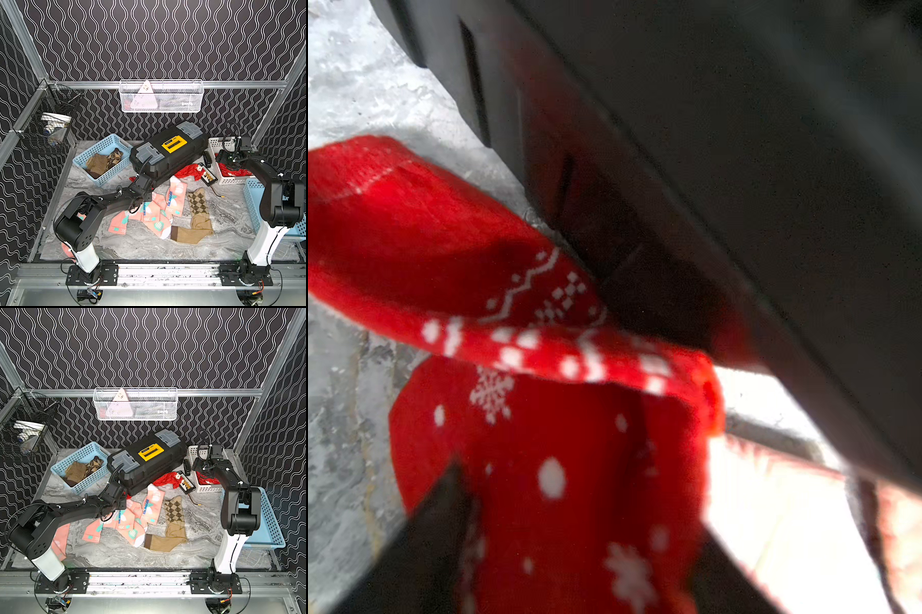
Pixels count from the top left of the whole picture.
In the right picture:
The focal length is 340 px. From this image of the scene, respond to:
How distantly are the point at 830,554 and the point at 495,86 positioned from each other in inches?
7.12

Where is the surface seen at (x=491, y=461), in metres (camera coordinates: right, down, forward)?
(-0.029, 0.034, 0.078)

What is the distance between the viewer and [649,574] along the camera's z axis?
65 millimetres

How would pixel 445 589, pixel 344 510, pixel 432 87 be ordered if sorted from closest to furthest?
pixel 445 589 → pixel 344 510 → pixel 432 87

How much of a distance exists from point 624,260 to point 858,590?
0.141 meters

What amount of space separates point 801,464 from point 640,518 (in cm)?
9.5

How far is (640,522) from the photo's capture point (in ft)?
0.225

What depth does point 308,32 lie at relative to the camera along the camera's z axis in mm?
116

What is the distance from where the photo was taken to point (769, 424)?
0.147 metres

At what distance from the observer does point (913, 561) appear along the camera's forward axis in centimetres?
14.0

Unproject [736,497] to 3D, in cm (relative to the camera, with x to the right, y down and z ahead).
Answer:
(4.1, 6.2, 13.2)

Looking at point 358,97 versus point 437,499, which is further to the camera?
point 358,97

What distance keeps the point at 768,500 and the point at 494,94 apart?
15.4 cm

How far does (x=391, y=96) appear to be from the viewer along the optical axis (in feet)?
0.401

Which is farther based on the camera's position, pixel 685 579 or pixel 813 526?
pixel 813 526

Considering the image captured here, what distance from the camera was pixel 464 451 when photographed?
83mm

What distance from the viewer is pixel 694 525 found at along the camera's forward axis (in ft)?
0.220
